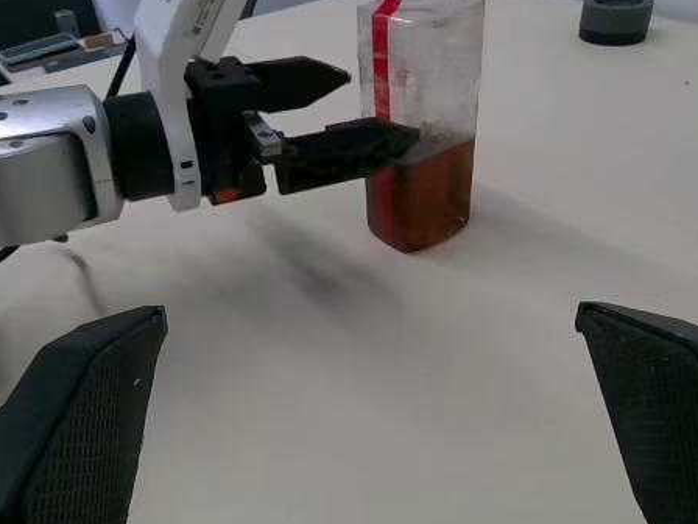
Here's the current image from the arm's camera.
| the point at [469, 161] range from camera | 14 inches |
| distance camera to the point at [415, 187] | 13 inches |
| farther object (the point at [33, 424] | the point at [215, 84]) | The point at [215, 84] |
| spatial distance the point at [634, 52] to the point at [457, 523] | 21 inches |
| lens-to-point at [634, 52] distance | 24 inches |
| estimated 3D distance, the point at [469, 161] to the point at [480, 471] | 7 inches |
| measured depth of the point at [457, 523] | 9 inches |
